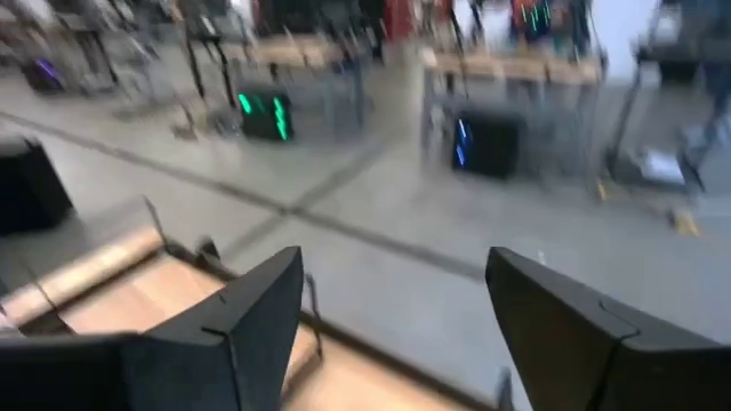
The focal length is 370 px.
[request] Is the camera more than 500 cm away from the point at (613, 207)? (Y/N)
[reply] N
